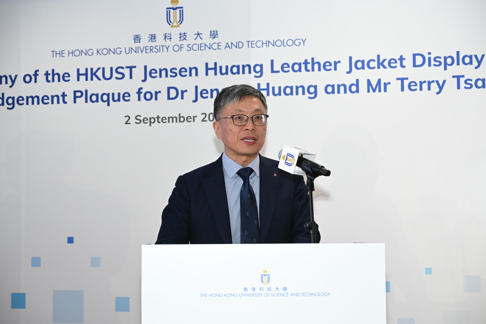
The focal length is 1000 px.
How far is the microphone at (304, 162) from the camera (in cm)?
315.0
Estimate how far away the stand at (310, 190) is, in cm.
313.4
